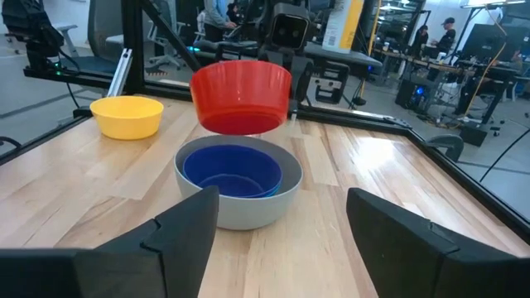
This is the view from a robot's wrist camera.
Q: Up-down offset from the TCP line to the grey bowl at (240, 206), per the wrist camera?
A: It's 9.6 centimetres down.
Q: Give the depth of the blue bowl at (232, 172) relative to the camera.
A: Somewhere near 38.3 centimetres.
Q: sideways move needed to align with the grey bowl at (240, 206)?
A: 3.4 centimetres to the left, roughly.
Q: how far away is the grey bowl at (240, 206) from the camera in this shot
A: I'd say 27.8 centimetres.
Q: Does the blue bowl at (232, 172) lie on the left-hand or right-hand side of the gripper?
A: Left, that's it.
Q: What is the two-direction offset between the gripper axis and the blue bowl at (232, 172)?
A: It's 5.4 centimetres to the left and 10.8 centimetres down in the gripper's frame.
